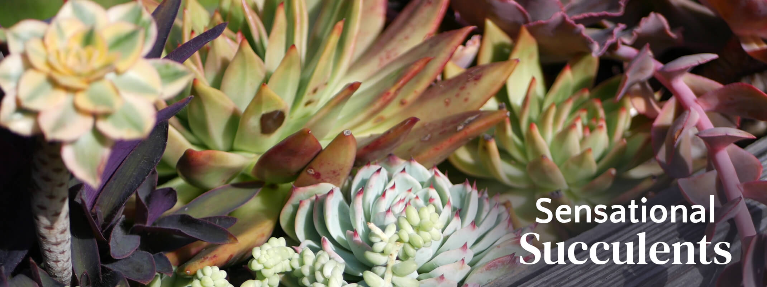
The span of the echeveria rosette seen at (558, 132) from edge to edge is 12 cm.
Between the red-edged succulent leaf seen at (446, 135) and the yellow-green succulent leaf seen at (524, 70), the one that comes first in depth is the red-edged succulent leaf.
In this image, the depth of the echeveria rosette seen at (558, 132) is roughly 44 cm.
